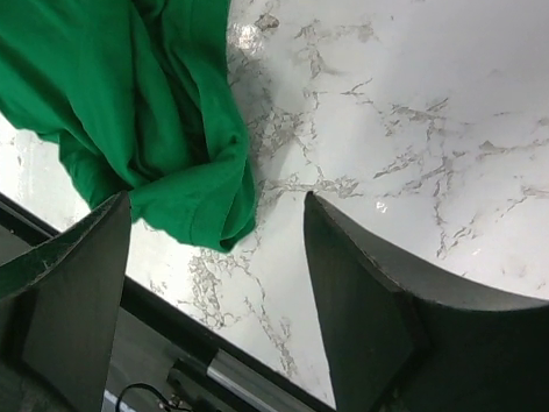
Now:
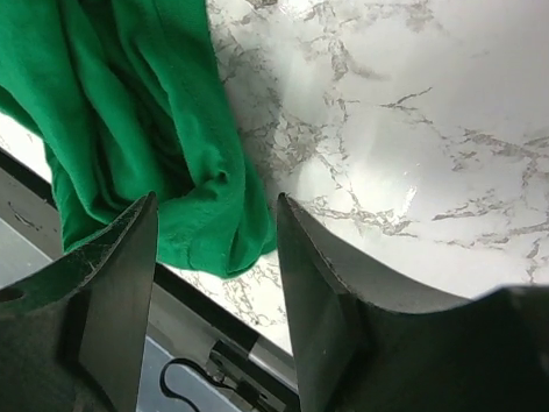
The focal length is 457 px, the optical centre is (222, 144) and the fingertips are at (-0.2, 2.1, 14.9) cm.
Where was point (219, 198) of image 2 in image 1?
[236, 159]
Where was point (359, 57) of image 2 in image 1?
[329, 61]
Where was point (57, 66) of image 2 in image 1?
[124, 54]
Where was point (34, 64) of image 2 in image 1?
[108, 50]
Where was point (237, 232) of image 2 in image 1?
[236, 195]
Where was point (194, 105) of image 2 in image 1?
[217, 89]
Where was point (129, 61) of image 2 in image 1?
[169, 61]
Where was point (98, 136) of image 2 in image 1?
[137, 115]
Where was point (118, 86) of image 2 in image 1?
[162, 75]
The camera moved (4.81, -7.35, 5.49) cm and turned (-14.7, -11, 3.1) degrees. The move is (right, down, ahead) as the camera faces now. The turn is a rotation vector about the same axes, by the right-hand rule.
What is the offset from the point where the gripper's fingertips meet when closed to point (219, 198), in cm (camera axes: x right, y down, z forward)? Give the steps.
In image 1: (236, 159)
Lens distortion: small
Without the rotation = (236, 159) rotated by (14.7, 11, -3.1) degrees = (325, 35)
Parallax in y = 35 - 198 = -163 px
Pixels from centre = 35 - 144 = -109 px
Depth = (focal length · move down - pixels from centre · move ahead) / parallax = (457 · (-7.35) - (-109) · 5.49) / (-163) = (-3358.95 - (-598.41)) / (-163) = -2760.54 / (-163) = 16.9 cm
Right of the camera = (x - centre x) · depth / focal length = (219 - 222) · 16.9 / 457 = -0.1 cm
Down from the camera = (y - centre y) · depth / focal length = (198 - 144) · 16.9 / 457 = 2.0 cm
From the fingertips = (right, down, depth) - fingertips = (-0.1, 2.0, 16.9) - (-0.2, 2.1, 14.9) = (0.1, -0.1, 2.0) cm
Between the fingers? maybe
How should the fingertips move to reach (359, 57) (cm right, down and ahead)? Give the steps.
In image 1: (329, 61)
Lens distortion: small
Without the rotation = (329, 61) rotated by (14.7, 11, -3.1) degrees = (433, -90)
Parallax in y = -90 - 57 = -147 px
Pixels from centre = -90 - 144 = -234 px
Depth = (focal length · move down - pixels from centre · move ahead) / parallax = (457 · (-7.35) - (-234) · 5.49) / (-147) = (-3358.95 - (-1284.66)) / (-147) = -2074.29 / (-147) = 14.1 cm
Right of the camera = (x - centre x) · depth / focal length = (359 - 222) · 14.1 / 457 = 4.2 cm
Down from the camera = (y - centre y) · depth / focal length = (57 - 144) · 14.1 / 457 = -2.7 cm
From the fingertips = (right, down, depth) - fingertips = (4.2, -2.7, 14.1) - (-0.2, 2.1, 14.9) = (4.4, -4.8, -0.8) cm
Between the fingers? no
